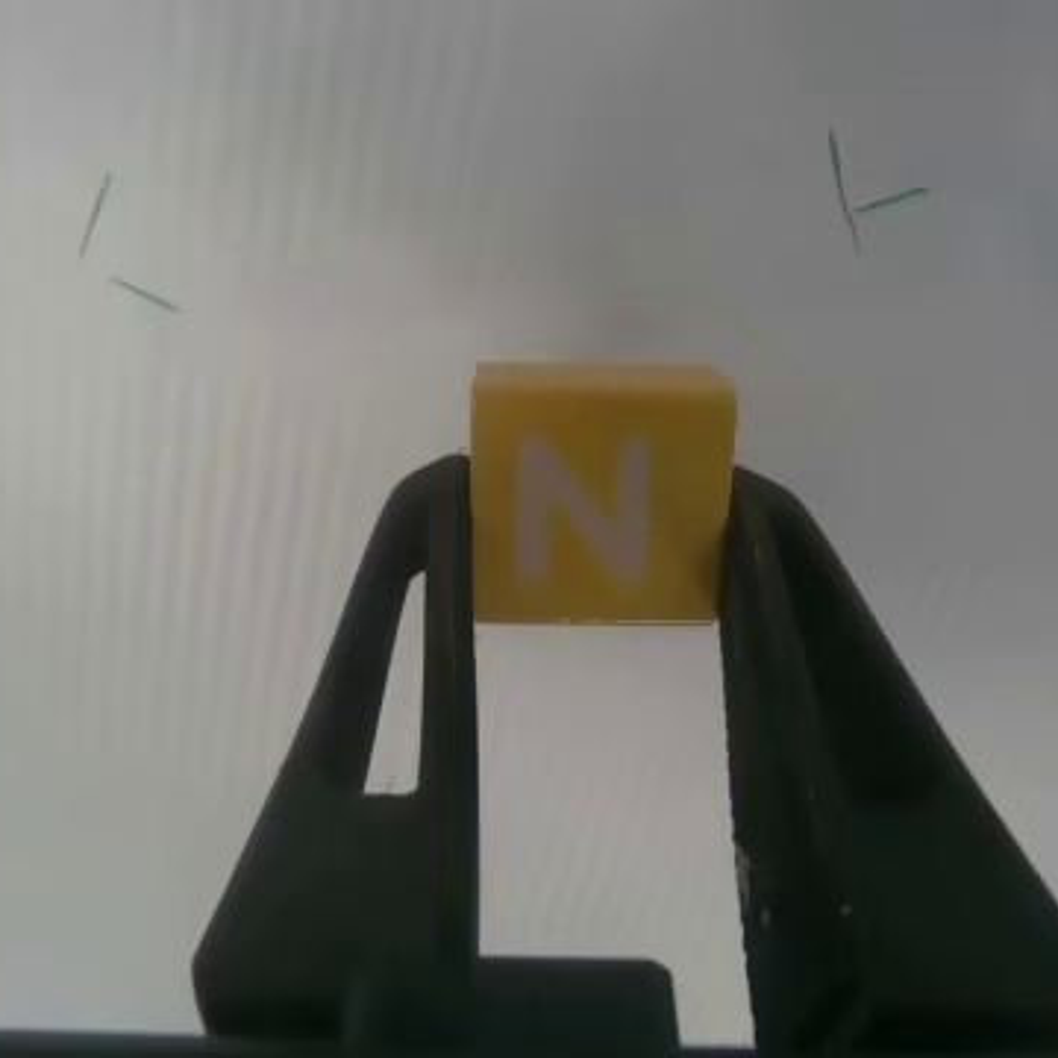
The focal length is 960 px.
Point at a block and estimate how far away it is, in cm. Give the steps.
Pixel: (598, 436)
Endpoints: (471, 493), (727, 493)
Span in pixels = 727 − 471 = 256 px
Actual span ≈ 2.9 cm
Depth = focal length × actual span ÷ span in pixels = 960 × 2.9 ÷ 256 = 10.9 cm
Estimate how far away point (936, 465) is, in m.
0.162
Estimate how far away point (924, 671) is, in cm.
17.8
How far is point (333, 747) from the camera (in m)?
0.083
